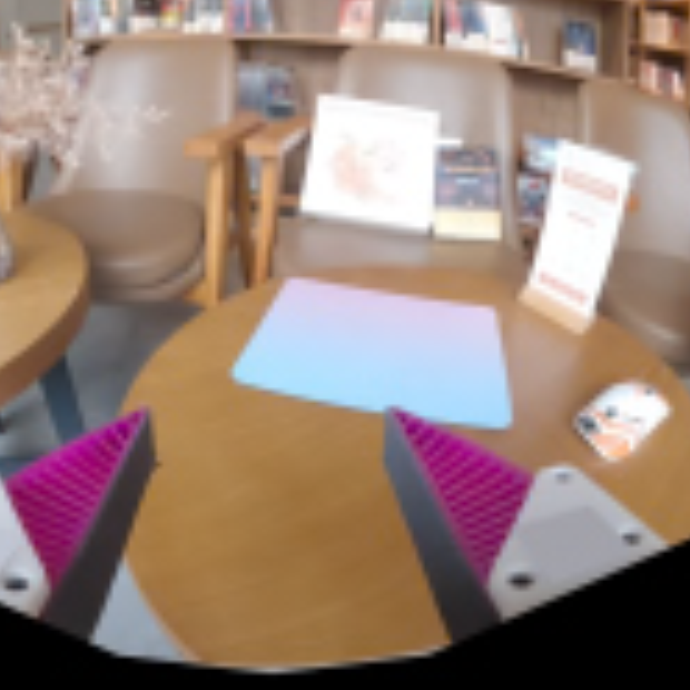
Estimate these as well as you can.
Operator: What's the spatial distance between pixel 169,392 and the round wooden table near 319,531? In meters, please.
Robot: about 0.187m
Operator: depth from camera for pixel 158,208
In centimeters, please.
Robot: about 102.4cm
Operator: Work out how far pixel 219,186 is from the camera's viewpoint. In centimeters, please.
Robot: about 88.2cm
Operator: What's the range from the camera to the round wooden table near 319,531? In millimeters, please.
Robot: about 327mm
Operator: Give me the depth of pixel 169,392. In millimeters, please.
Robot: about 417mm
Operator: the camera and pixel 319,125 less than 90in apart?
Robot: yes
